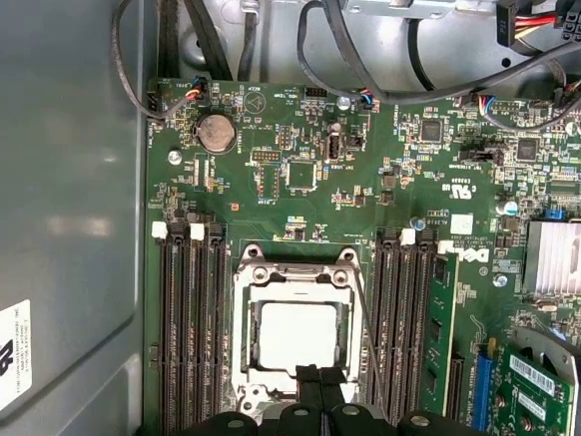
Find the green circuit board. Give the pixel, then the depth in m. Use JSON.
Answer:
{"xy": [276, 199], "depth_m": 0.229}

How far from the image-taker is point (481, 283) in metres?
0.234

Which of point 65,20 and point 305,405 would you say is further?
point 65,20

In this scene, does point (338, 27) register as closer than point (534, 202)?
Yes

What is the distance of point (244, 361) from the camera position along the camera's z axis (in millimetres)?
231

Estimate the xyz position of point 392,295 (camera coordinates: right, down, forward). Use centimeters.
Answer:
(6.0, 4.6, 23.0)

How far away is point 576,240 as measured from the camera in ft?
0.733

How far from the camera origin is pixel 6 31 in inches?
4.56

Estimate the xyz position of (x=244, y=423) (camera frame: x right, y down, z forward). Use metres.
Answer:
(-0.012, 0.055, 0.104)

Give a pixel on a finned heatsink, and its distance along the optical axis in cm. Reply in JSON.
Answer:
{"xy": [567, 257], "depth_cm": 22.2}

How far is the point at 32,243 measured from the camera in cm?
13.0

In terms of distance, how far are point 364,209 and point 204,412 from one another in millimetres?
155

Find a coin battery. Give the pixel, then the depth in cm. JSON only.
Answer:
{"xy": [216, 132], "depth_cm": 22.1}

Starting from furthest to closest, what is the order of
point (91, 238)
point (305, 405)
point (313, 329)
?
1. point (313, 329)
2. point (91, 238)
3. point (305, 405)

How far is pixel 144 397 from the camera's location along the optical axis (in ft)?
0.768

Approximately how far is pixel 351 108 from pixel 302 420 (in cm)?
17.3

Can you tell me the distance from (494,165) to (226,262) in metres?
0.167

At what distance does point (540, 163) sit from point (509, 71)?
0.191 feet

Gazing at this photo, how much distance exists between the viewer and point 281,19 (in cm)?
23.8

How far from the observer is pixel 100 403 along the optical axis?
0.193 m
